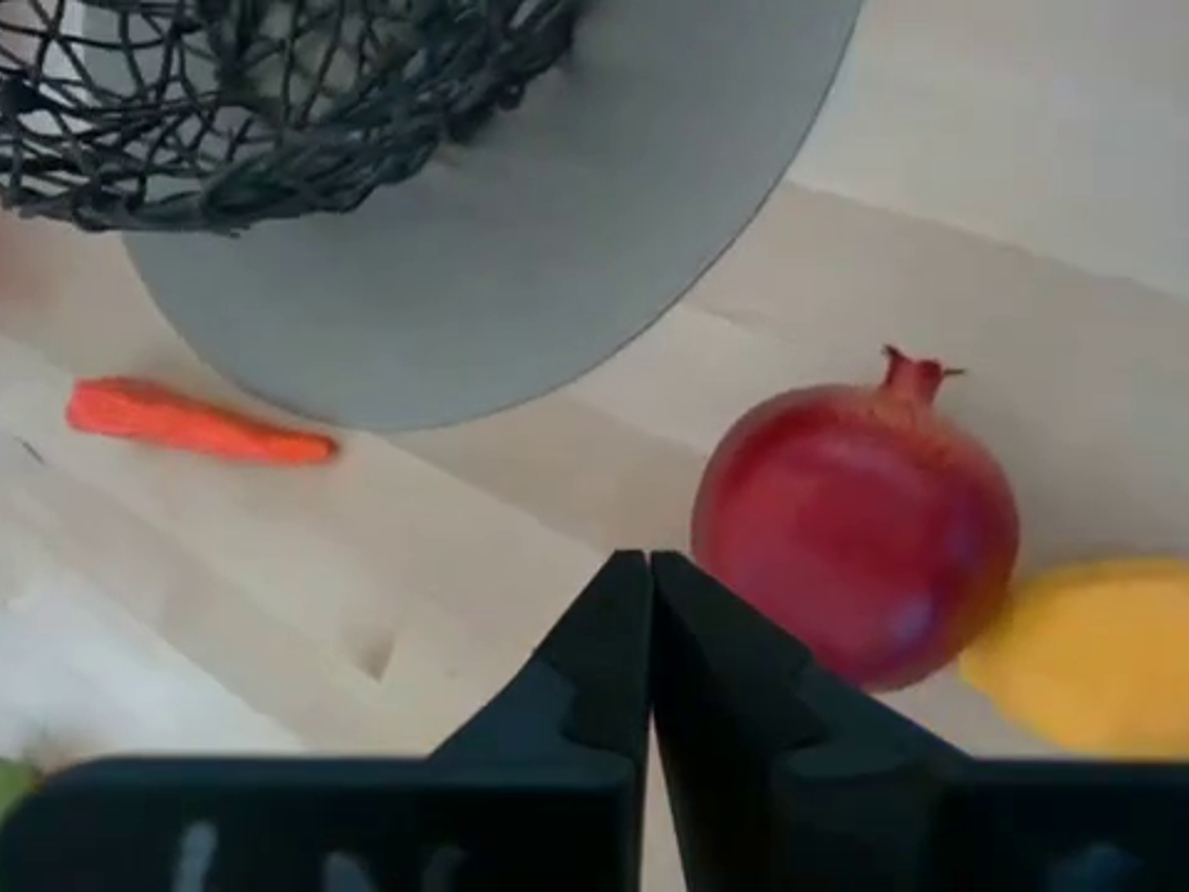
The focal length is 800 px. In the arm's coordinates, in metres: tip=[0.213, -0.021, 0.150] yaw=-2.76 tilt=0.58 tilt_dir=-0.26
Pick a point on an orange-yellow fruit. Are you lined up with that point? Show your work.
Orange-yellow fruit: at (1153, 650)
Spot straight below the gripper: (809, 506)
Error right in the picture ≈ 0.074 m
Error up in the picture ≈ -0.032 m
Picture right, in the arm's axes = (cos(yaw), sin(yaw)) = (cos(-2.76), sin(-2.76)) = (-0.928, -0.372)
Picture up, in the arm's axes = (-sin(yaw), cos(yaw)) = (0.372, -0.928)
Move = error right × picture right + error up × picture up = 0.074 × (-0.928, -0.372) + (-0.032) × (0.372, -0.928) = (-0.081, 0.002) m
Target = tip + move = (0.213, -0.021) + (-0.081, 0.002) = (0.132, -0.019) m
Length of the move = √((-0.081)² + 0.002²) = 0.081 m
Lined up (within 0.02 m)? 0.081 ≥ 0.02, so no
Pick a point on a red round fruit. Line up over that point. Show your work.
Red round fruit: at (855, 531)
Spot straight below the gripper: (809, 506)
Error right in the picture ≈ 0.011 m
Error up in the picture ≈ -0.005 m
Picture right, in the arm's axes = (cos(yaw), sin(yaw)) = (cos(-2.76), sin(-2.76)) = (-0.928, -0.372)
Picture up, in the arm's axes = (-sin(yaw), cos(yaw)) = (0.372, -0.928)
Move = error right × picture right + error up × picture up = 0.011 × (-0.928, -0.372) + (-0.005) × (0.372, -0.928) = (-0.012, 0.001) m
Target = tip + move = (0.213, -0.021) + (-0.012, 0.001) = (0.201, -0.020) m
Length of the move = √((-0.012)² + 0.001²) = 0.012 m
Lined up before the move (within 0.02 m)? 0.012 < 0.02, so yes
